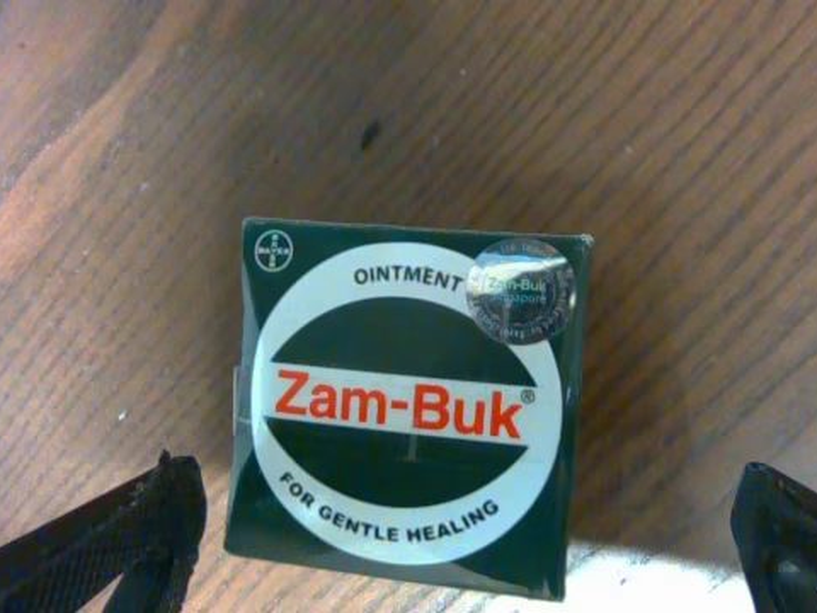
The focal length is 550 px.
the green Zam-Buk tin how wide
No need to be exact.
59 millimeters

